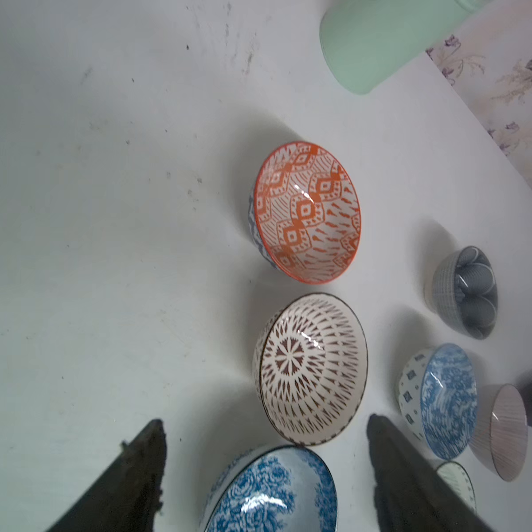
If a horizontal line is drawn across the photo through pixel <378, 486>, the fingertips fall above it.
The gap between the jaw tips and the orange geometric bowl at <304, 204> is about 24.2 centimeters.
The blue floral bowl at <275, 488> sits 21.8 centimeters from the gripper's fingertips.
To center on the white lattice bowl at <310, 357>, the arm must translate right.
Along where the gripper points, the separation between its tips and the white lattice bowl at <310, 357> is 16.0 centimeters.
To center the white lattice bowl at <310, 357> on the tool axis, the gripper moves 3.8 centimeters to the right and 12.2 centimeters down.
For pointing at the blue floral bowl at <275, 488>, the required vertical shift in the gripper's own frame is down.
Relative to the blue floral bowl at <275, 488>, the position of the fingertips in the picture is higher.
